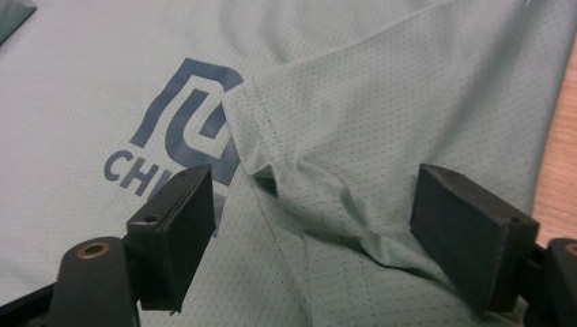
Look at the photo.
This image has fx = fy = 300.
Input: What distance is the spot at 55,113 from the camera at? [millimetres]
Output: 177
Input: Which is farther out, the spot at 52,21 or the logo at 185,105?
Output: spot at 52,21
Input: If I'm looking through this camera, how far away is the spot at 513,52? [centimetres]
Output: 12
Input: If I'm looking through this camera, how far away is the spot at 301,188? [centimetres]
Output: 10
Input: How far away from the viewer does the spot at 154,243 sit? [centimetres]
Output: 6
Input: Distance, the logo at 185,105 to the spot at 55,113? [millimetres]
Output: 91
